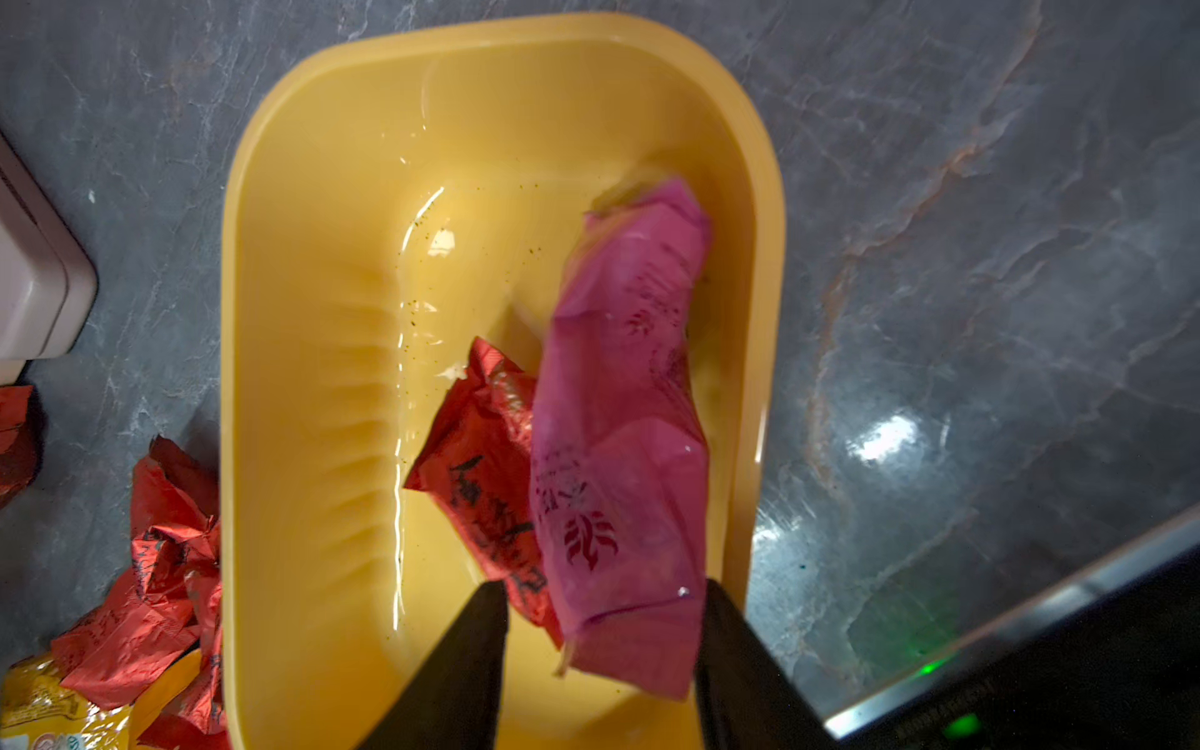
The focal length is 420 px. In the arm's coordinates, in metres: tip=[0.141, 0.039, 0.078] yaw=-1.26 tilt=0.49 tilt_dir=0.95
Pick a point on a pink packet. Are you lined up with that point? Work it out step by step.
Pink packet: pixel (627, 300)
Going straight down, the gripper lands at: (595, 610)
Error right in the picture ≈ 0.000 m
Error up in the picture ≈ 0.067 m
Picture right, in the arm's axes = (cos(yaw), sin(yaw)) = (cos(-1.26), sin(-1.26)) = (0.306, -0.952)
Picture up, in the arm's axes = (-sin(yaw), cos(yaw)) = (0.952, 0.306)
Move = error right × picture right + error up × picture up = 0.000 × (0.306, -0.952) + 0.067 × (0.952, 0.306) = (0.064, 0.021) m
Goal = tip + move = (0.141, 0.039) + (0.064, 0.021) = (0.205, 0.060) m
Length of the move = √(0.064² + 0.021²) = 0.067 m
Lined up (within 0.02 m)? 0.067 ≥ 0.02, so no
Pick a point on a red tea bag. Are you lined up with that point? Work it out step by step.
Red tea bag: pixel (472, 462)
Going straight down, the gripper lands at: (595, 610)
Error right in the picture ≈ -0.051 m
Error up in the picture ≈ 0.020 m
Picture right, in the arm's axes = (cos(yaw), sin(yaw)) = (cos(-1.26), sin(-1.26)) = (0.306, -0.952)
Picture up, in the arm's axes = (-sin(yaw), cos(yaw)) = (0.952, 0.306)
Move = error right × picture right + error up × picture up = -0.051 × (0.306, -0.952) + 0.020 × (0.952, 0.306) = (0.003, 0.055) m
Goal = tip + move = (0.141, 0.039) + (0.003, 0.055) = (0.144, 0.094) m
Length of the move = √(0.003² + 0.055²) = 0.055 m
Lined up (within 0.02 m)? 0.055 ≥ 0.02, so no
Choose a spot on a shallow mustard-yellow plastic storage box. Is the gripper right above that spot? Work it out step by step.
Shallow mustard-yellow plastic storage box: pixel (431, 152)
Going straight down, the gripper lands at: (595, 610)
Error right in the picture ≈ -0.086 m
Error up in the picture ≈ 0.124 m
Picture right, in the arm's axes = (cos(yaw), sin(yaw)) = (cos(-1.26), sin(-1.26)) = (0.306, -0.952)
Picture up, in the arm's axes = (-sin(yaw), cos(yaw)) = (0.952, 0.306)
Move = error right × picture right + error up × picture up = -0.086 × (0.306, -0.952) + 0.124 × (0.952, 0.306) = (0.092, 0.120) m
Goal = tip + move = (0.141, 0.039) + (0.092, 0.120) = (0.233, 0.159) m
Length of the move = √(0.092² + 0.120²) = 0.151 m
Lined up (within 0.02 m)? 0.151 ≥ 0.02, so no
